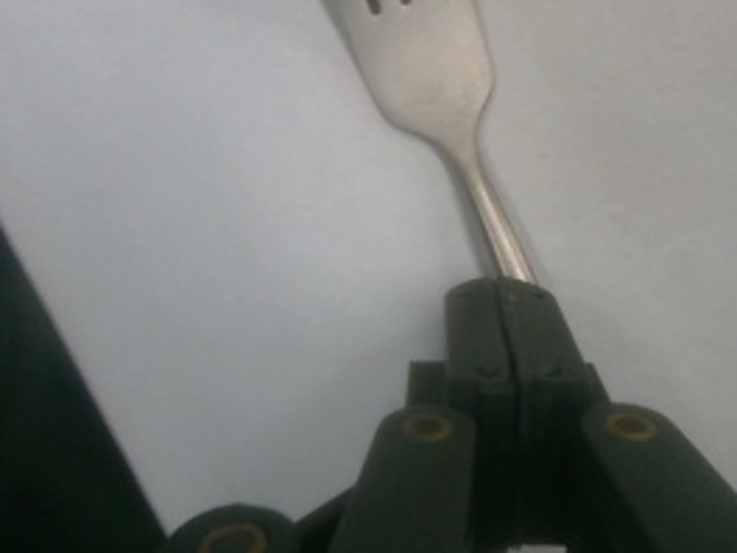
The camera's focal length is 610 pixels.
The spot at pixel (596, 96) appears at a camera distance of 11 cm.
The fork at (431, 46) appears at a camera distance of 11 cm.
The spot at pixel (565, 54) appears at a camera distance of 11 cm.
